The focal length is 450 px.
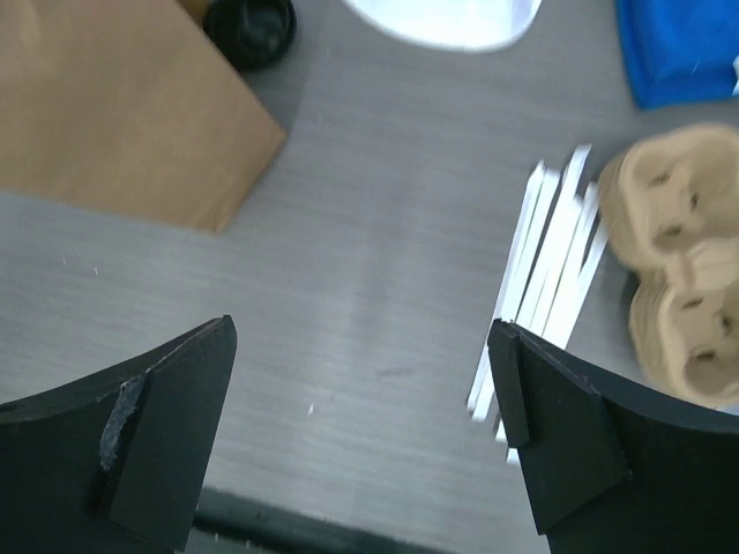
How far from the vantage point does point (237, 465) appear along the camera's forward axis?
0.43m

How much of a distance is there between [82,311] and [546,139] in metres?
0.48

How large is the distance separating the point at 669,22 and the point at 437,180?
0.808ft

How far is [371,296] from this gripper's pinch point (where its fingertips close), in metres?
0.28

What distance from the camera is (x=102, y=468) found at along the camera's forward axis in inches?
3.02

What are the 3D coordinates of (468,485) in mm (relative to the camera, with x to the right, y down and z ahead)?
(90, 195, 420)

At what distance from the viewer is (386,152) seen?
0.44m

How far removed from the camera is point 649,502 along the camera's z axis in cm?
6.8

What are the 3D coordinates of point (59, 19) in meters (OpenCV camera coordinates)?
(-0.121, -0.100, 0.174)

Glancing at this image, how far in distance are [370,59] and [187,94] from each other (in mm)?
232

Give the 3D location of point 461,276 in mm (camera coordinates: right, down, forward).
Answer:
(85, 0, 428)

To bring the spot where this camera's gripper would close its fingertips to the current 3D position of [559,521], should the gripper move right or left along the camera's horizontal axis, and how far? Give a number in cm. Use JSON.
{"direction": "right", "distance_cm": 4.4}

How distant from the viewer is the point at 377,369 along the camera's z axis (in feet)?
1.40

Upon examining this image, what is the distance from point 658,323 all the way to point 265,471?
0.37 meters

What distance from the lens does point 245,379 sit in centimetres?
43.3

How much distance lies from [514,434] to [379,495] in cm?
33.8

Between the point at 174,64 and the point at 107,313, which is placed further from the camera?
the point at 107,313

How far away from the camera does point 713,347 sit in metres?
0.38

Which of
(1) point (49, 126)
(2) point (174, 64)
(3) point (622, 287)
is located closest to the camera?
(1) point (49, 126)

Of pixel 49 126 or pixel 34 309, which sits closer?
pixel 49 126

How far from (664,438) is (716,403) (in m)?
0.36

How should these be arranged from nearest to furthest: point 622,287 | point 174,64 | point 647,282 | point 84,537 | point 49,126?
1. point 84,537
2. point 49,126
3. point 174,64
4. point 647,282
5. point 622,287

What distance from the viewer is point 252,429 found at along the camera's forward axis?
430mm

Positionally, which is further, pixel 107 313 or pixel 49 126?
pixel 107 313

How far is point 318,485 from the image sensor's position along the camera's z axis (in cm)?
42.6

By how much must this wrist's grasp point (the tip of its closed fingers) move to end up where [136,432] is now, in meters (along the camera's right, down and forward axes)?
(-0.043, 0.012, -0.062)

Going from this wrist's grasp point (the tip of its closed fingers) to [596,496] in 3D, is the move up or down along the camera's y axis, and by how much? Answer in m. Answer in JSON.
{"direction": "down", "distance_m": 0.023}
